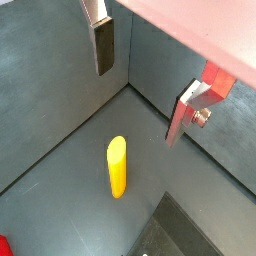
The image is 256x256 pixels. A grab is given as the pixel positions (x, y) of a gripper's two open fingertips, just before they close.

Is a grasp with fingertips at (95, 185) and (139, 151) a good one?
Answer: Yes

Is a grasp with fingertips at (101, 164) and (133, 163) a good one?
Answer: Yes

